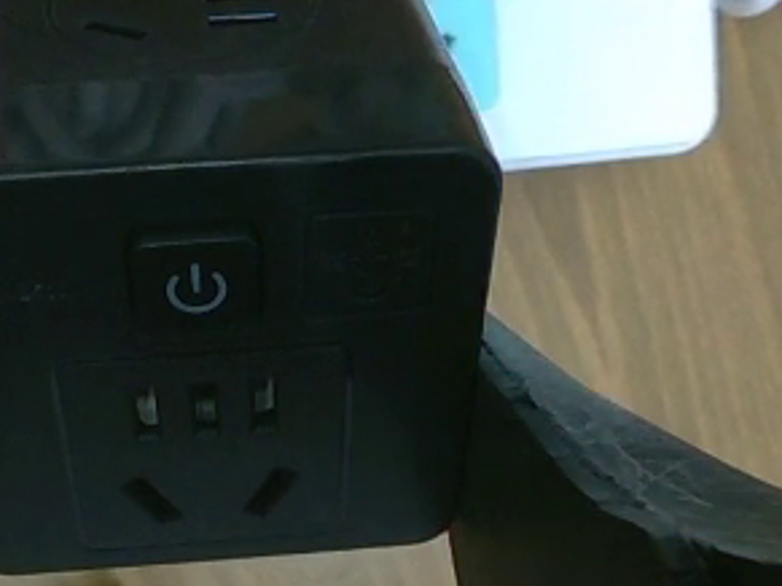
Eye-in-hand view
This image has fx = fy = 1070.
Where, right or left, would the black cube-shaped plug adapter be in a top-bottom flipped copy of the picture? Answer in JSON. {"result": "left"}
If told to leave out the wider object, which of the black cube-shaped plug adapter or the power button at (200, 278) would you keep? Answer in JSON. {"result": "the power button"}
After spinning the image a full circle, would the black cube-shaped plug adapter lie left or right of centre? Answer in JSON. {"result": "left"}
